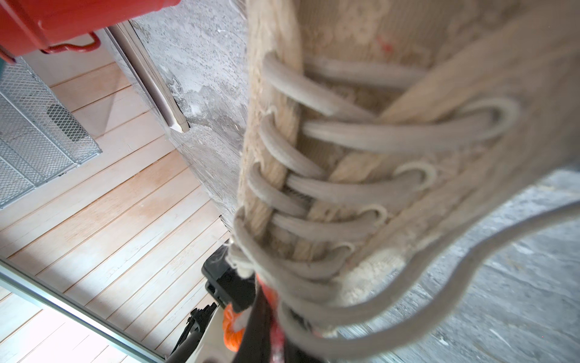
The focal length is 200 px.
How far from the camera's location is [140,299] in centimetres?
67.5

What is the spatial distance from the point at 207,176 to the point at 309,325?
47.4cm

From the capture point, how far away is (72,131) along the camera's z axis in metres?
0.393

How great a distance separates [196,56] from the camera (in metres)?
0.197

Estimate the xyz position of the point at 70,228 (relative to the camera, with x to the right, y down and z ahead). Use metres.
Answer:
(-0.535, 0.120, 0.522)

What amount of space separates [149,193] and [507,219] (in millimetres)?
724

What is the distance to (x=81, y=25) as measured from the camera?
12.8cm

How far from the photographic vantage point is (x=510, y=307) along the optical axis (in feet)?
0.384

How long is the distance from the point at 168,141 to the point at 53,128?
25.4cm

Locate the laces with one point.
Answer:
(345, 138)

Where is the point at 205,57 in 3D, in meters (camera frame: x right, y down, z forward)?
(-0.067, -0.105, 0.187)

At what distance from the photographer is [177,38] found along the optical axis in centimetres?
20.3

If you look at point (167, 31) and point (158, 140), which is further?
point (158, 140)

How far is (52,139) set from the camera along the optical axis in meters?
0.387

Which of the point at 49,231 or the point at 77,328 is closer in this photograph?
the point at 49,231

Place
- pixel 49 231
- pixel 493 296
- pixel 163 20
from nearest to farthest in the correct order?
1. pixel 493 296
2. pixel 163 20
3. pixel 49 231

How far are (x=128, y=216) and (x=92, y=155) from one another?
243mm

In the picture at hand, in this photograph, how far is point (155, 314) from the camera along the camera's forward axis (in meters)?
0.719
